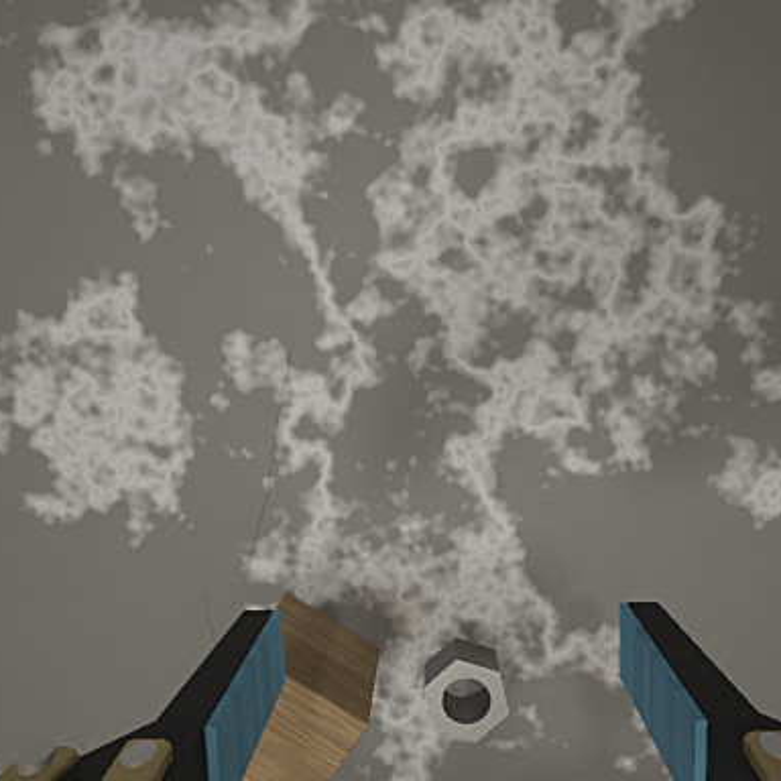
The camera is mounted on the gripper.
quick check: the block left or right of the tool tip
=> Should be left.
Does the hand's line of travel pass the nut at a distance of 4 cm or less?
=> No.
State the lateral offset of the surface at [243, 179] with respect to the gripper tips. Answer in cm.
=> My estimate is 6.6 cm left.
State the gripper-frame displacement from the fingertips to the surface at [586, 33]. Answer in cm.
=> Looks like 4.4 cm right, 16.3 cm up and 6.9 cm forward.
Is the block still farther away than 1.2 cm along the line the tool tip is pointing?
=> Yes.
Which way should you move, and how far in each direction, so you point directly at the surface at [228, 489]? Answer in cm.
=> Move the gripper 7.5 cm left and 1.6 cm up.
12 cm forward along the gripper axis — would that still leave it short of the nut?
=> No.
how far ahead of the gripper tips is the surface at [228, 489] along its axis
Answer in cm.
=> The surface at [228, 489]: 6.4 cm.
